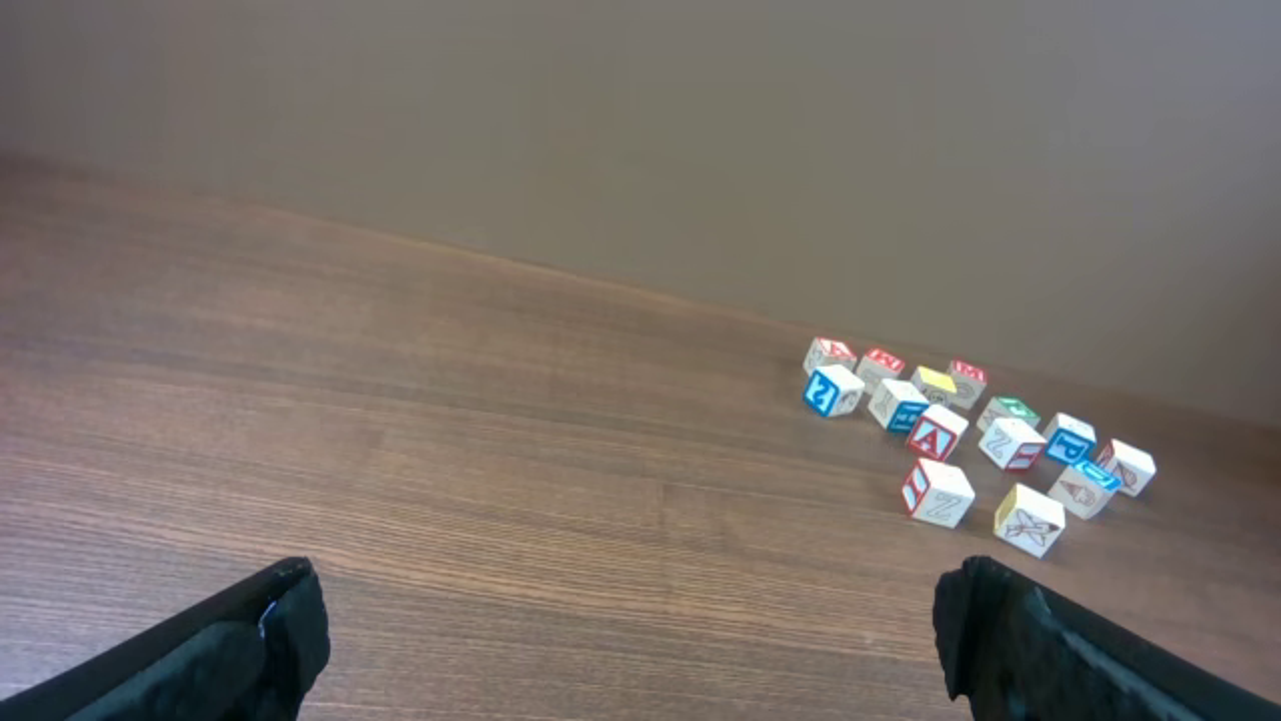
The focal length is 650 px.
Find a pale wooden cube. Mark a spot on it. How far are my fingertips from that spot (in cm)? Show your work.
Where the fingertips would meet: at (636, 592), depth ≈ 9.5 cm
Pale wooden cube: at (1029, 523), depth ≈ 41.6 cm
Ahead = object depth - fingertip depth = 41.6 - 9.5 = 32.1 cm
Right of the fingertips ≈ 25.1 cm
Down from the fingertips ≈ 7.1 cm
Distance = √(ahead² + right² + down²) = √(32.1² + 25.1² + 7.1²) = 41.4 cm
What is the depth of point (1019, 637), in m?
0.078
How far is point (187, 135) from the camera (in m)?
0.556
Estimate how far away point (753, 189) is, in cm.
59.3
